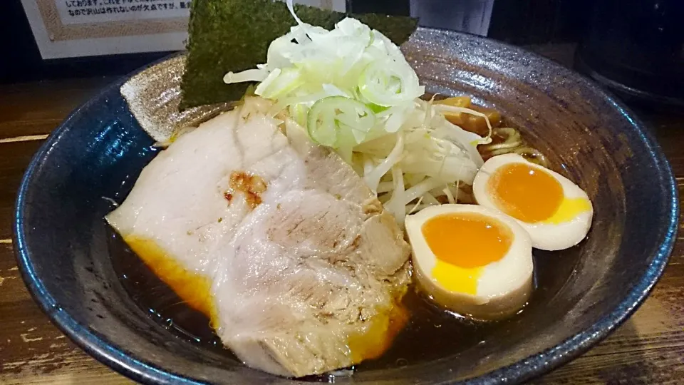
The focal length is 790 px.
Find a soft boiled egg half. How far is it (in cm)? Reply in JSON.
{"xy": [472, 259], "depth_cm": 27.7}
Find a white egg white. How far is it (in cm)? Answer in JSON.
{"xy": [494, 276], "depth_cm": 27.1}
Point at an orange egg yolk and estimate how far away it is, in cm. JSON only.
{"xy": [464, 247], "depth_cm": 28.2}
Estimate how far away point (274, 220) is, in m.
0.280
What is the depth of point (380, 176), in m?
0.299
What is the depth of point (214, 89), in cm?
34.0
